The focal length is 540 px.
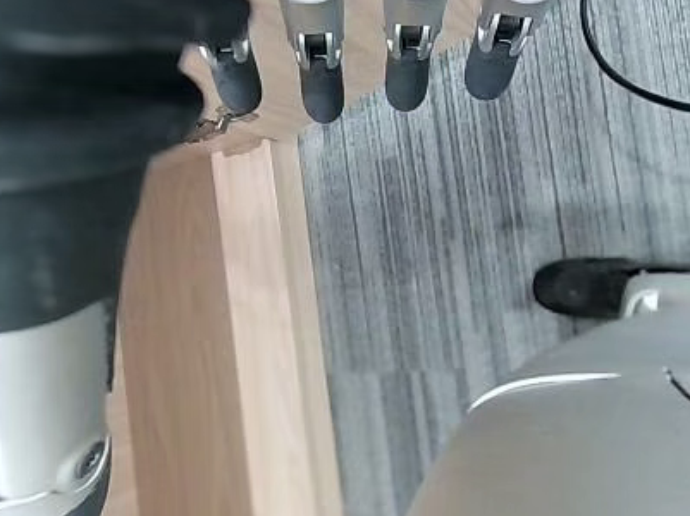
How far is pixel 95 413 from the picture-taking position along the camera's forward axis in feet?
0.243

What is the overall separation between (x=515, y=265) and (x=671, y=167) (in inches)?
7.27

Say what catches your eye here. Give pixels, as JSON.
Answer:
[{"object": "cabinet door", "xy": [274, 358]}]

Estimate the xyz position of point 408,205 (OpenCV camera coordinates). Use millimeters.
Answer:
(82, -69, 712)

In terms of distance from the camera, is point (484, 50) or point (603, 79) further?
point (603, 79)

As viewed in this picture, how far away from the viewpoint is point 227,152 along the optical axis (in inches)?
29.01

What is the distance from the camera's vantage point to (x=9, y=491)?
2.73 inches

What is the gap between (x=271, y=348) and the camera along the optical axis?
0.740 m

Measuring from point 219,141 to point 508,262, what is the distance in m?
0.390

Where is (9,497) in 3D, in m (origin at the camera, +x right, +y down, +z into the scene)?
(-0.044, 0.032, 0.070)

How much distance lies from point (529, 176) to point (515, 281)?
123 millimetres

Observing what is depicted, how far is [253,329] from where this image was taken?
2.468 ft

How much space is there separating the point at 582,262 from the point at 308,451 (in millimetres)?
408

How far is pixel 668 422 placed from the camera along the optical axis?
0.151m

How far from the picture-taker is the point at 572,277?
1.990ft

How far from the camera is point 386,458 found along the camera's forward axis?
2.433 feet

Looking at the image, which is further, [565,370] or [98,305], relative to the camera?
[565,370]

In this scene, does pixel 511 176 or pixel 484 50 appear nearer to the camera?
pixel 484 50
